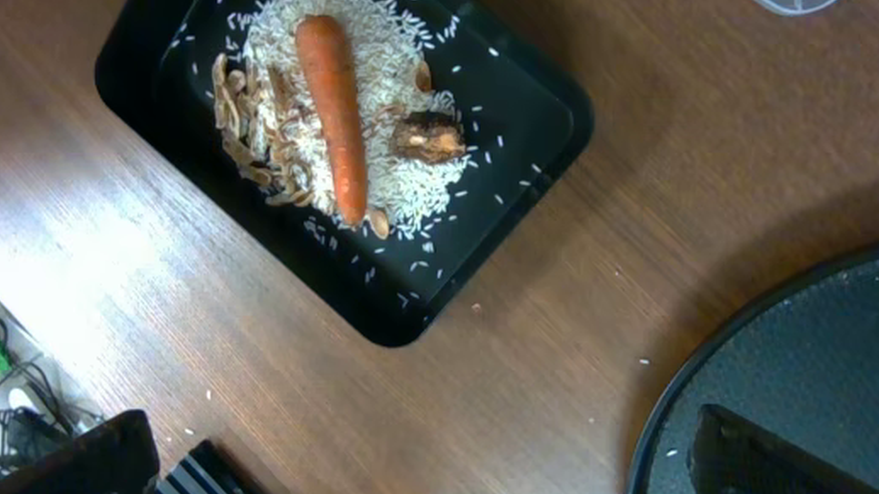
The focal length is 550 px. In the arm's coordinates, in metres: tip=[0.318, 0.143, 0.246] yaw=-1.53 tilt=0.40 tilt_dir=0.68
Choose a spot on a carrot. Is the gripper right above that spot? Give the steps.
Carrot: at (321, 39)
Where the gripper would land: (527, 242)
Offset right in the picture ~ -0.118 m
Offset up in the picture ~ 0.119 m
Picture right, in the arm's axes = (cos(yaw), sin(yaw)) = (cos(-1.53), sin(-1.53)) = (0.041, -0.999)
Picture up, in the arm's axes = (-sin(yaw), cos(yaw)) = (0.999, 0.041)
Move = offset right * picture right + offset up * picture up = -0.118 * (0.041, -0.999) + 0.119 * (0.999, 0.041) = (0.114, 0.123) m
New position = tip + move = (0.318, 0.143) + (0.114, 0.123) = (0.432, 0.266) m
Length of the move = sqrt(0.114**2 + 0.123**2) = 0.168 m
Lined up (within 0.02 m)? 0.168 >= 0.02, so no
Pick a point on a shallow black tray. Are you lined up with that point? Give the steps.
Shallow black tray: at (172, 34)
Where the gripper would land: (527, 242)
Offset right in the picture ~ -0.241 m
Offset up in the picture ~ 0.134 m
Picture right, in the arm's axes = (cos(yaw), sin(yaw)) = (cos(-1.53), sin(-1.53)) = (0.041, -0.999)
Picture up, in the arm's axes = (-sin(yaw), cos(yaw)) = (0.999, 0.041)
Move = offset right * picture right + offset up * picture up = -0.241 * (0.041, -0.999) + 0.134 * (0.999, 0.041) = (0.124, 0.246) m
New position = tip + move = (0.318, 0.143) + (0.124, 0.246) = (0.442, 0.389) m
Length of the move = sqrt(0.124**2 + 0.246**2) = 0.275 m
Lined up (within 0.02 m)? 0.275 >= 0.02, so no
